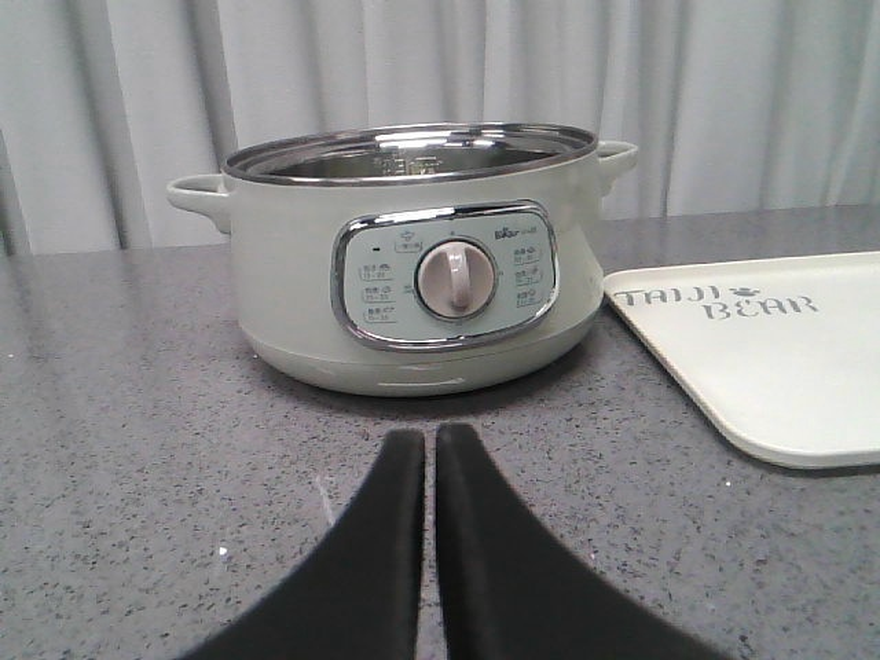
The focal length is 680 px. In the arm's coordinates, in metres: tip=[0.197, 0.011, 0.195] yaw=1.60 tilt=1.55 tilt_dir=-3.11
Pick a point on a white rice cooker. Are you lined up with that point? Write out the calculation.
White rice cooker: pixel (414, 260)
Going straight down, the gripper lands: below the picture
Gap right in the picture ≈ -0.003 m
Gap up in the picture ≈ 0.222 m
Picture right, in the arm's axes = (cos(yaw), sin(yaw)) = (cos(1.60), sin(1.60)) = (-0.029, 1.000)
Picture up, in the arm's axes = (-sin(yaw), cos(yaw)) = (-1.000, -0.029)
Move = gap right * picture right + gap up * picture up = -0.003 * (-0.029, 1.000) + 0.222 * (-1.000, -0.029) = (-0.222, -0.009) m
Target = tip + move = (0.197, 0.011) + (-0.222, -0.009) = (-0.025, 0.002) m
Distance to move = sqrt((-0.222)^2 + (-0.009)^2) = 0.222 m
Lined up (within 0.02 m)? 0.222 >= 0.02, so no
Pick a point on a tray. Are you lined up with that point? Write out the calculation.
Tray: pixel (772, 340)
Going straight down, the gripper lands: below the picture
Gap right in the picture ≈ 0.222 m
Gap up in the picture ≈ 0.293 m
Picture right, in the arm's axes = (cos(yaw), sin(yaw)) = (cos(1.60), sin(1.60)) = (-0.029, 1.000)
Picture up, in the arm's axes = (-sin(yaw), cos(yaw)) = (-1.000, -0.029)
Move = gap right * picture right + gap up * picture up = 0.222 * (-0.029, 1.000) + 0.293 * (-1.000, -0.029) = (-0.299, 0.214) m
Target = tip + move = (0.197, 0.011) + (-0.299, 0.214) = (-0.102, 0.225) m
Distance to move = sqrt((-0.299)^2 + 0.214^2) = 0.368 m
Lined up (within 0.02 m)? 0.368 >= 0.02, so no
